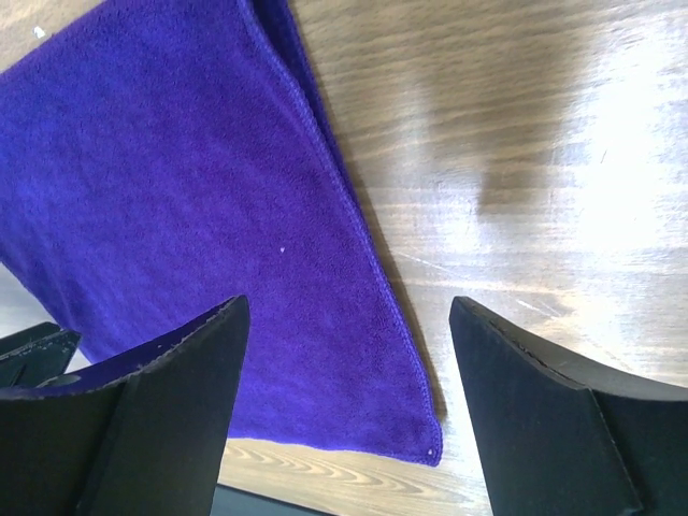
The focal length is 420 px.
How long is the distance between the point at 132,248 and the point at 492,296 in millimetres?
225

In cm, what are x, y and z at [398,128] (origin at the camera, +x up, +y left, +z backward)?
(6.2, -2.4, -18.4)

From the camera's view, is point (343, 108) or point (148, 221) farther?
point (148, 221)

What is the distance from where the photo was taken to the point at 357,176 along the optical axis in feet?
0.662

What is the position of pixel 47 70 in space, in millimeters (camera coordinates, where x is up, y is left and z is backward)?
(107, 157, -221)

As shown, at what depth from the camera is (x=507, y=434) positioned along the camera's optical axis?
9.7 centimetres

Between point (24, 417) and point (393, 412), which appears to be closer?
point (24, 417)

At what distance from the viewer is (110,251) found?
0.285 m

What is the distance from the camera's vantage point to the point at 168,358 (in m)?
0.086

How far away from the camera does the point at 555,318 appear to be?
20.6cm

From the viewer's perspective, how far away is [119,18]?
0.614ft

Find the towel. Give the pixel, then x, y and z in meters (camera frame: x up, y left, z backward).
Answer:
(182, 182), at (0.048, 0.089, -0.230)

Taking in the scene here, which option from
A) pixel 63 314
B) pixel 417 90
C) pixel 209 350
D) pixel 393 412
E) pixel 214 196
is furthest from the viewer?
pixel 63 314

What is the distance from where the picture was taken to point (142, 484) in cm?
7.6

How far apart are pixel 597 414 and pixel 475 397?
61 millimetres

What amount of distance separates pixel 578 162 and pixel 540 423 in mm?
127

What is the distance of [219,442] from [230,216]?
142 mm

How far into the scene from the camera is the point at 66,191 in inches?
10.57
